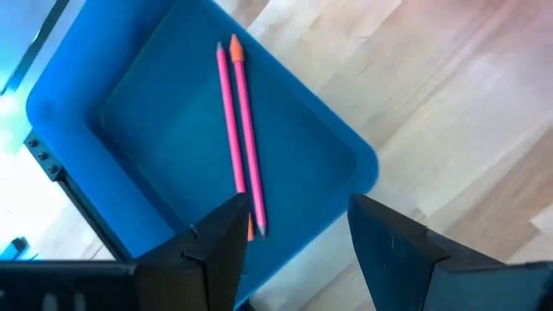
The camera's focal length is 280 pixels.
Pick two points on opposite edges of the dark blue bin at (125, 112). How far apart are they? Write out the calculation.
True span: about 26.6 cm
Edge pixels: (68, 32), (301, 248)
Span in pixels = sqrt((301 - 68)^2 + (248 - 32)^2) = 318 px
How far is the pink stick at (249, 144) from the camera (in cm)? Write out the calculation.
True span: about 15.9 cm
Edge pixels: (238, 62), (263, 235)
Span in pixels = sqrt((263 - 238)^2 + (235 - 62)^2) = 175 px
Depth = focal length * true span / span in pixels = 280 * 15.9 / 175 = 25.4 cm
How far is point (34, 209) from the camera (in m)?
0.344
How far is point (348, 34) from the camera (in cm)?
23.0
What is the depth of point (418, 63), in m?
0.216
